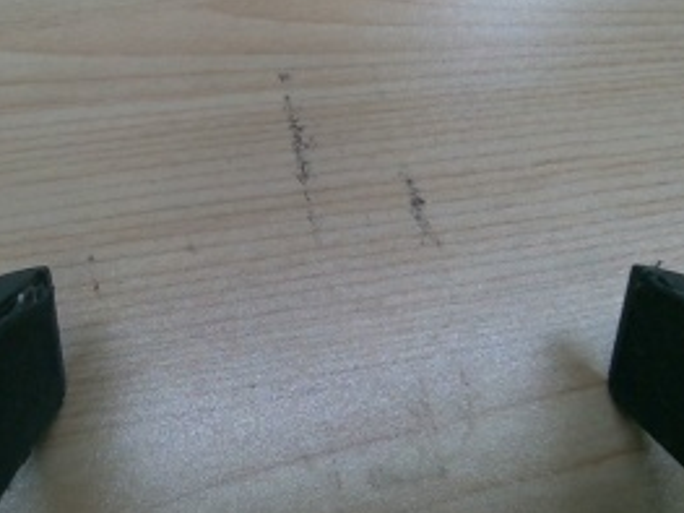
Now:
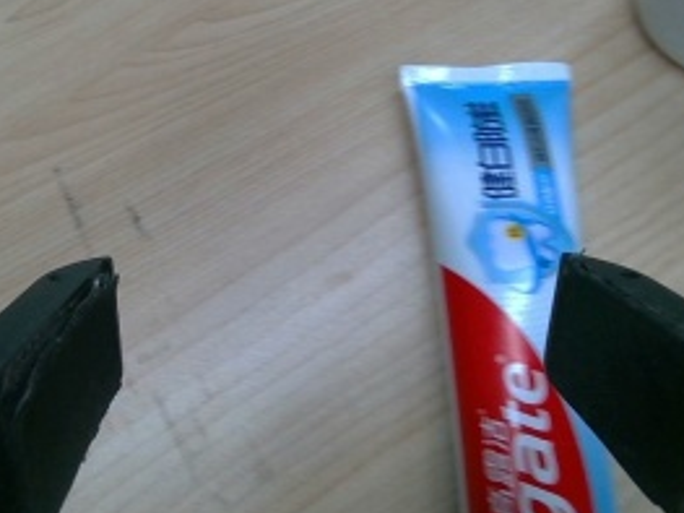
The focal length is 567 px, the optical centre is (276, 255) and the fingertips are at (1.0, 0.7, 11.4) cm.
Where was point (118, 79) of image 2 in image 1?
out of view
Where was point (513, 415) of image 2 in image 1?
out of view
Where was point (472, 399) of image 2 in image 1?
out of view
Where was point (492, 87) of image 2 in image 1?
out of view
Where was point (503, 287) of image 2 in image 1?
out of view
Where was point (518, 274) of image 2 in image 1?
out of view
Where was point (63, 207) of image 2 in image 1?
[283, 137]
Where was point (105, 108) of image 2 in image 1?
[389, 16]
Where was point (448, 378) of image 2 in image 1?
out of view
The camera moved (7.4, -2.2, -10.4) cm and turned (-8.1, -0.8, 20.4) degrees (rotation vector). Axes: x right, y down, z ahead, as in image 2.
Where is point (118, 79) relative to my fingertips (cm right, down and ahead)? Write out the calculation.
Match in image 1: out of view, so can't triangulate
Depth: about 23.3 cm
Right of the camera = (x - centre x) * depth / focal length = (118 - 276) * 23.3 / 567 = -6.5 cm
Down from the camera = (y - centre y) * depth / focal length = (79 - 255) * 23.3 / 567 = -7.2 cm
From the fingertips = (right, down, depth) - fingertips = (-6.5, -7.2, 23.3) - (1.0, 0.7, 11.4) = (-7.5, -7.9, 11.9) cm
If I closed now, would that point be between the fingertips? no
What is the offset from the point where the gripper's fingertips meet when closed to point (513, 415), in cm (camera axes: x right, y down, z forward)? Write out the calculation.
Match in image 1: out of view, so can't triangulate
Depth: about 14.6 cm
Right of the camera = (x - centre x) * depth / focal length = (513 - 276) * 14.6 / 567 = 6.1 cm
Down from the camera = (y - centre y) * depth / focal length = (415 - 255) * 14.6 / 567 = 4.1 cm
From the fingertips = (right, down, depth) - fingertips = (6.1, 4.1, 14.6) - (1.0, 0.7, 11.4) = (5.1, 3.4, 3.2) cm
If I closed now, would that point be between the fingertips? no
